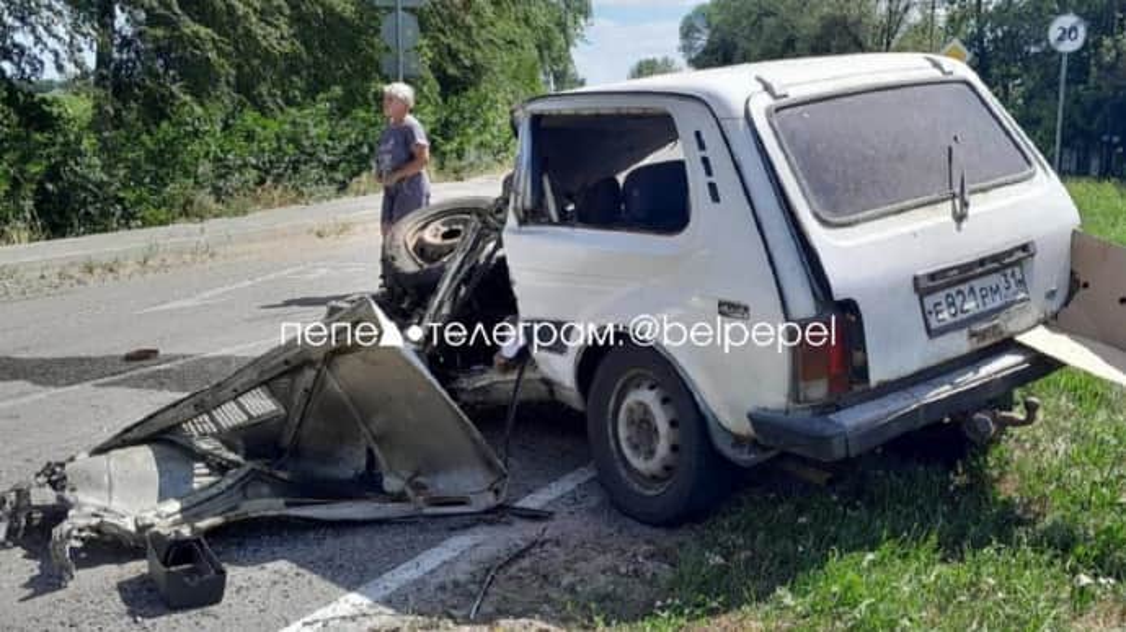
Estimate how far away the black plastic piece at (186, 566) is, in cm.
419.5
